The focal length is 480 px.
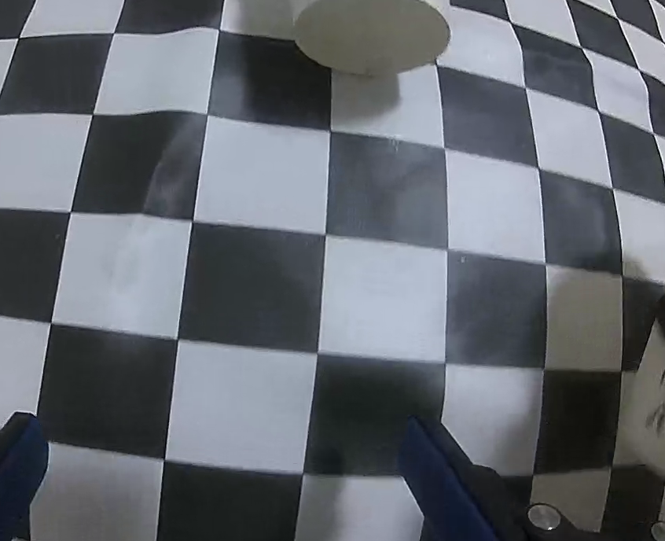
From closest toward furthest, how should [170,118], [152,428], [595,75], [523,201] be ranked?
[152,428]
[170,118]
[523,201]
[595,75]

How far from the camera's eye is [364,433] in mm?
158

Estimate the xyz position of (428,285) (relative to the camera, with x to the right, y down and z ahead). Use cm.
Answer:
(3.5, 0.5, 17.3)

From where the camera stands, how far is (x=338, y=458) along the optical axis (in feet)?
0.509

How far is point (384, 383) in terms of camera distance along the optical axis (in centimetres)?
16.3

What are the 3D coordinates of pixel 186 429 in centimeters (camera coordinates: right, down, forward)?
(-4.6, 5.2, 14.7)

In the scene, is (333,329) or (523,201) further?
(523,201)

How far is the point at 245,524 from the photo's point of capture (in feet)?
0.473

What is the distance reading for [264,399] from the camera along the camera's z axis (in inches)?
6.06

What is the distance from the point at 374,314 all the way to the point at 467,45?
0.437ft

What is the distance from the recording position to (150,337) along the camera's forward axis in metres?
0.150

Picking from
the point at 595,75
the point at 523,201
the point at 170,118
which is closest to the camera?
the point at 170,118

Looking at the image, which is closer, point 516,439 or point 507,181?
point 516,439

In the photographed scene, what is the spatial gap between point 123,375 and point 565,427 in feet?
0.561

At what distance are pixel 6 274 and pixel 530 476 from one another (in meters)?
0.212

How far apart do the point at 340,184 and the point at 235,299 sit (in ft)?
0.185

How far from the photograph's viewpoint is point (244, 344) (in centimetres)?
15.6

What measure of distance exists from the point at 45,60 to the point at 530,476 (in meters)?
0.259

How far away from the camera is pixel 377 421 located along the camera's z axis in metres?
0.160

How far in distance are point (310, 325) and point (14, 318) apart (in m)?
0.104

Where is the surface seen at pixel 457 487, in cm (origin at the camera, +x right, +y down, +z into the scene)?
(2.7, 4.3, 9.0)

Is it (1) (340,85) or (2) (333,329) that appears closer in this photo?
(2) (333,329)

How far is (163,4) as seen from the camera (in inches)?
6.98
